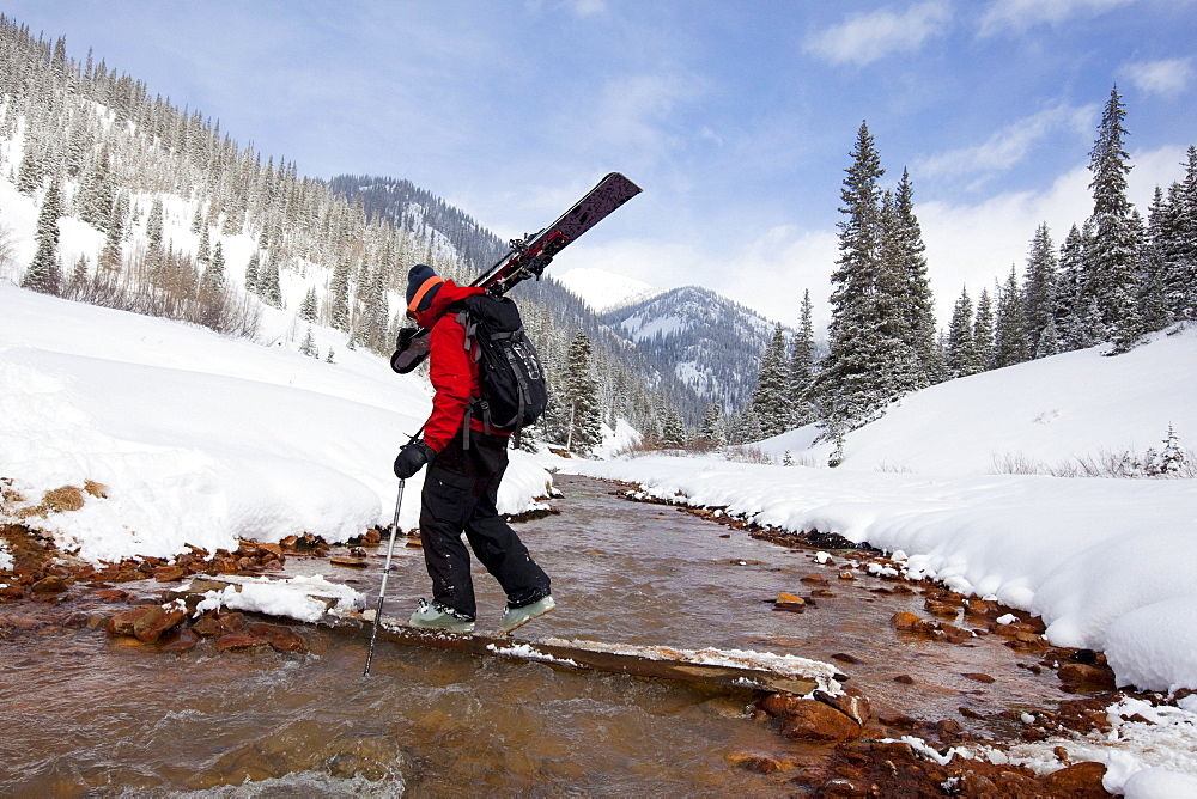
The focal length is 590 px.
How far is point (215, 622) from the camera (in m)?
3.965
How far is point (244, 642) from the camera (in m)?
3.811
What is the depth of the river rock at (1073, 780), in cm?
249.8
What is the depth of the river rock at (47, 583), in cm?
446.3
